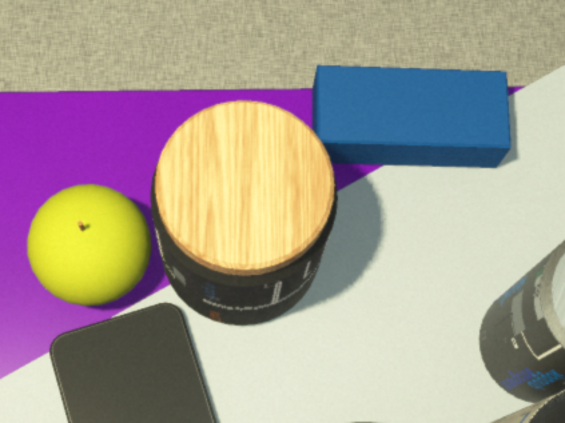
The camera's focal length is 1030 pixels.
camera range to pixel (x=241, y=19): 53.4 inches
camera range to pixel (x=412, y=59): 53.3 inches
camera range to pixel (x=55, y=290): 20.6 inches
camera range to pixel (x=91, y=246): 20.1 inches
